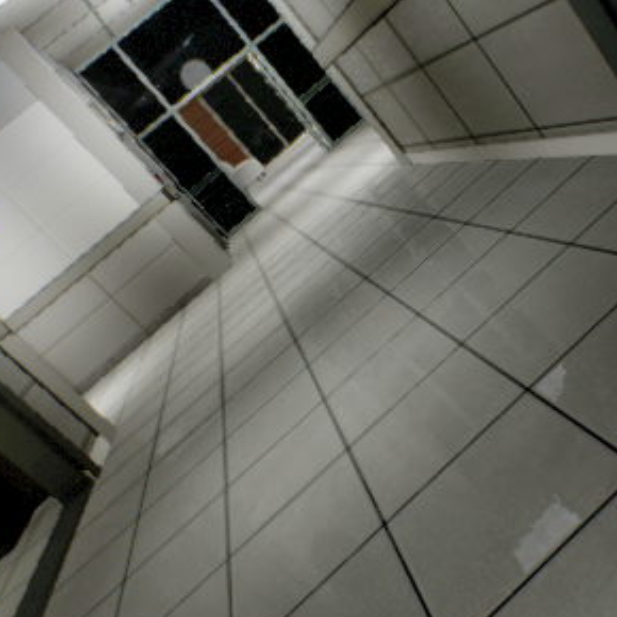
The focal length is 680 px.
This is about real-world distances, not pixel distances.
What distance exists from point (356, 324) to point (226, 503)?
99cm

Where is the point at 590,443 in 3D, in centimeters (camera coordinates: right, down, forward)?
(60, 29, 138)

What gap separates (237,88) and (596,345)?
76.9 feet

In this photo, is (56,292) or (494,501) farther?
(56,292)

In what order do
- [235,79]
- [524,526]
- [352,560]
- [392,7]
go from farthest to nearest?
[235,79]
[392,7]
[352,560]
[524,526]

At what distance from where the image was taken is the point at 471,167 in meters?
3.93

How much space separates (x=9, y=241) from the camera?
7.85m

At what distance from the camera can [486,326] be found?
2.17 metres

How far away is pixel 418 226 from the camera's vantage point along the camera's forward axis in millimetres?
3732

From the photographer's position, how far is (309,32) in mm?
5035

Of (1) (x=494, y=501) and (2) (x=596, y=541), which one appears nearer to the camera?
(2) (x=596, y=541)

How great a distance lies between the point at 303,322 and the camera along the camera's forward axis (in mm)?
3867

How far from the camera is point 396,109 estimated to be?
15.3ft

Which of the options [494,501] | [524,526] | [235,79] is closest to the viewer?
[524,526]

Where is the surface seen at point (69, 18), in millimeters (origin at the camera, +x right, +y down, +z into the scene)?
(-2719, -3420, 8427)

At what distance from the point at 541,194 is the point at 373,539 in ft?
5.52

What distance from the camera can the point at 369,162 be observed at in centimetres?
709

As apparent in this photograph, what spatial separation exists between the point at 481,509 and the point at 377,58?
338 centimetres

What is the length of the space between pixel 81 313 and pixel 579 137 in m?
6.54

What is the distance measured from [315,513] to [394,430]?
33 centimetres

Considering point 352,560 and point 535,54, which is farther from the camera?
point 535,54

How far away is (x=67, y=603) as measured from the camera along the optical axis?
3.01 metres

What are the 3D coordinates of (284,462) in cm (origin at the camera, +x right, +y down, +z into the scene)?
(-7, 55, 251)
